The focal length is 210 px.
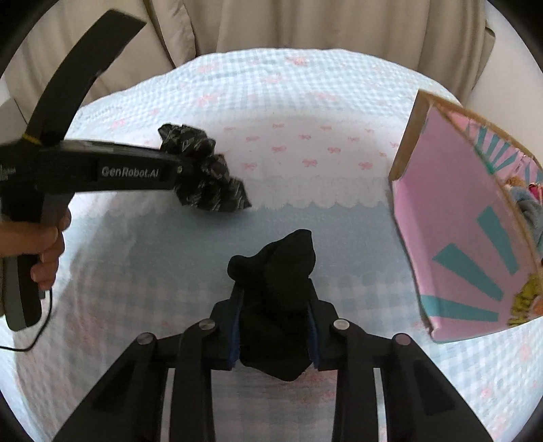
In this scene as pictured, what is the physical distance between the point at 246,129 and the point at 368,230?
0.606 ft

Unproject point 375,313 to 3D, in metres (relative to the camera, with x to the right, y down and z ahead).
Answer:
(0.070, 0.056, 0.123)

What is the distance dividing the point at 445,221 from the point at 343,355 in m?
0.11

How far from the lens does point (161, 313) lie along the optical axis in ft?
0.41

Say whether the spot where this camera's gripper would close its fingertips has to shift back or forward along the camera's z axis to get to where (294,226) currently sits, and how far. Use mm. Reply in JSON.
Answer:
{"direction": "forward", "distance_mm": 32}

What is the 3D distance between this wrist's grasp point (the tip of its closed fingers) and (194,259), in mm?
65

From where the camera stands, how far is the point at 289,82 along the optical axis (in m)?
0.32

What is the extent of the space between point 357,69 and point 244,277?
501mm

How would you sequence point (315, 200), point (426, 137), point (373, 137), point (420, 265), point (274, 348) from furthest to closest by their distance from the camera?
point (373, 137), point (315, 200), point (420, 265), point (426, 137), point (274, 348)

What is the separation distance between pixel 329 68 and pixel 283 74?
10.8cm

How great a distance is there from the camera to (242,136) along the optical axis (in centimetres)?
22.6

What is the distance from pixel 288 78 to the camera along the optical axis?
1.060ft

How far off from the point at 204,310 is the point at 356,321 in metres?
0.10

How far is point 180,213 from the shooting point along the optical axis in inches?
6.72

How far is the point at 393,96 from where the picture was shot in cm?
30.3

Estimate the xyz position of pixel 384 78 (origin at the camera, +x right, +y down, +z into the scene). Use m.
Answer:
(0.262, -0.360, 0.334)

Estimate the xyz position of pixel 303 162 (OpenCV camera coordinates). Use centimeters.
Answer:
(3.0, -6.9, 19.9)

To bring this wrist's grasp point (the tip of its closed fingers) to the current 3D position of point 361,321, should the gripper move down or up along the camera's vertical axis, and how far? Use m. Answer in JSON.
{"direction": "down", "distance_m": 0.023}

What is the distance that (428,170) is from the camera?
0.374ft

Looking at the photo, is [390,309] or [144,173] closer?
[144,173]

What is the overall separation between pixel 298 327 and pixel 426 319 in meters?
0.11

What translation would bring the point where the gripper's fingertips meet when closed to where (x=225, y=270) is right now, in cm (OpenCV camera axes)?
(-3.5, -0.9, 1.4)

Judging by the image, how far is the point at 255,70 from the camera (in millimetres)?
340

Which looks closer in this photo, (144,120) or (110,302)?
(110,302)

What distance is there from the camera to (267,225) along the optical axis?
0.16 m

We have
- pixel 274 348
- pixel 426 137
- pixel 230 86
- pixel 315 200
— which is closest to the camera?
pixel 274 348

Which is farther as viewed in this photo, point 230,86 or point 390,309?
point 230,86
